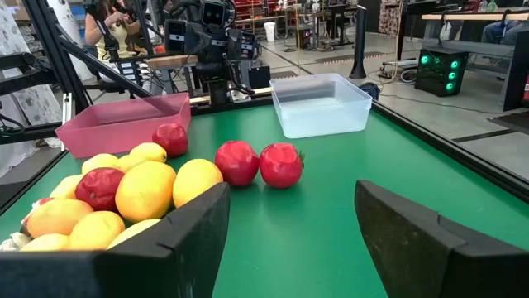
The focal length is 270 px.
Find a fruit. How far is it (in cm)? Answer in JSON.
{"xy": [235, 156], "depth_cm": 40.8}
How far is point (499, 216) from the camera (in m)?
0.332
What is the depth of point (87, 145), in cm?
56.5
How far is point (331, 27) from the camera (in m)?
4.804
